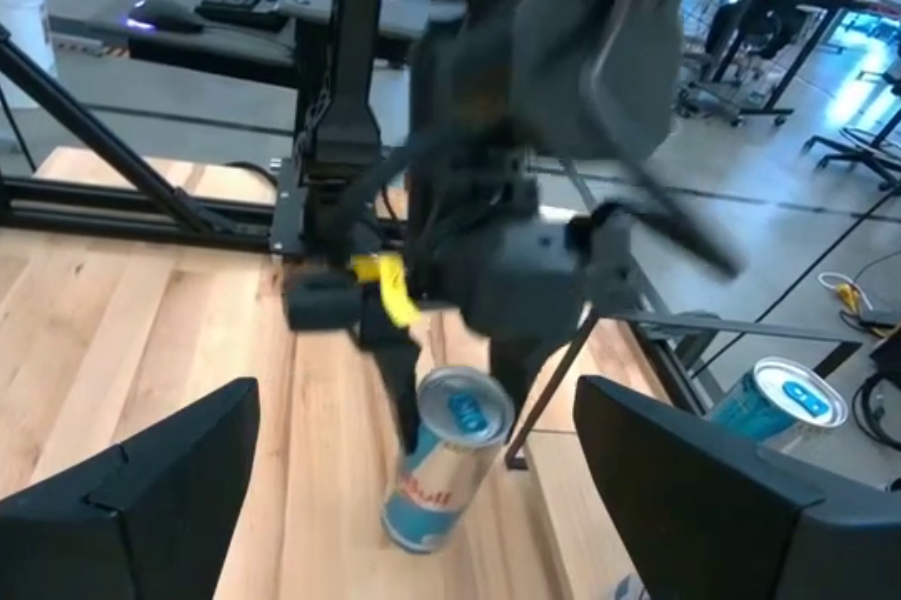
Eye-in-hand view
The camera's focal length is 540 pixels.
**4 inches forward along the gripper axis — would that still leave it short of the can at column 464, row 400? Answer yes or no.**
Yes.

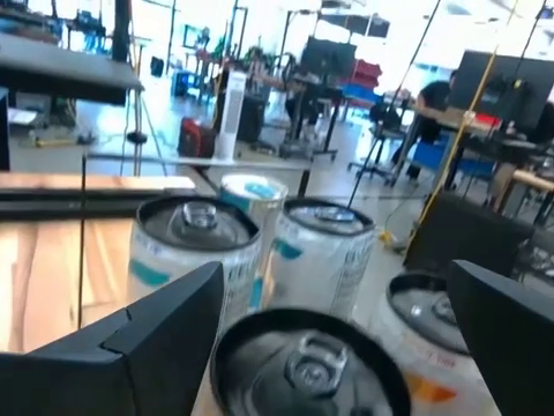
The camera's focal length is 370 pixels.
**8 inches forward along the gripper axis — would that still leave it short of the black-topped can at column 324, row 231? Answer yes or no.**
No.

